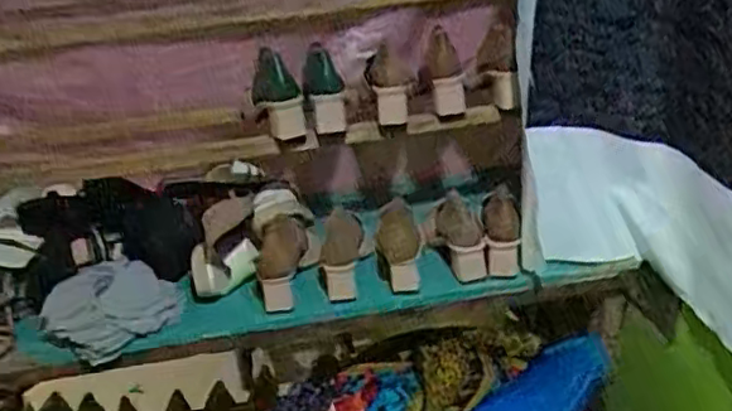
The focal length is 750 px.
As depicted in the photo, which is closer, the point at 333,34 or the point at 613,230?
the point at 613,230

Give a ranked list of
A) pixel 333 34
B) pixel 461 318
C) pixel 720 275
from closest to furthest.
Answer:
1. pixel 720 275
2. pixel 461 318
3. pixel 333 34

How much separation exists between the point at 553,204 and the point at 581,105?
0.166 meters

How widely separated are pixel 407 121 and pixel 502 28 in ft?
0.746

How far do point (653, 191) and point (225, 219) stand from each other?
69.2cm

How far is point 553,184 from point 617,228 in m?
0.132

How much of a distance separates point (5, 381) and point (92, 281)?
19.6 cm

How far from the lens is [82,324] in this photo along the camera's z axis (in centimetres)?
112.2

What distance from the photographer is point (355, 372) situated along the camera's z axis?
1.283m

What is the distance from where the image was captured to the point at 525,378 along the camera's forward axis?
1.067 meters

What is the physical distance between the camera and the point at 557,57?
1.074m

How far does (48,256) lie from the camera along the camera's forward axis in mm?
1233

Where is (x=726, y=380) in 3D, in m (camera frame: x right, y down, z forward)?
(0.560, 0.272, 1.161)

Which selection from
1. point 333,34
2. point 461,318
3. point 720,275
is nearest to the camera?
point 720,275

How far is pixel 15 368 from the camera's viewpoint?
1.150 m

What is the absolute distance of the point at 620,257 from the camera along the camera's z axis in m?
1.201

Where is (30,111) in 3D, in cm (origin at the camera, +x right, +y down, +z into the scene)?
(-68.1, -19.1, 151.8)

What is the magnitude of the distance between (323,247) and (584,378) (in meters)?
0.472

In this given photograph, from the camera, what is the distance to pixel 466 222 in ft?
4.424

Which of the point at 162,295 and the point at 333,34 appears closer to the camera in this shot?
the point at 162,295

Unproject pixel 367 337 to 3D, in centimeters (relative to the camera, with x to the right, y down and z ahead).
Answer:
(0.3, 23.3, 132.1)

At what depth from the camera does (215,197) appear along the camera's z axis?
1.286 meters

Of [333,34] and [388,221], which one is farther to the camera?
[333,34]
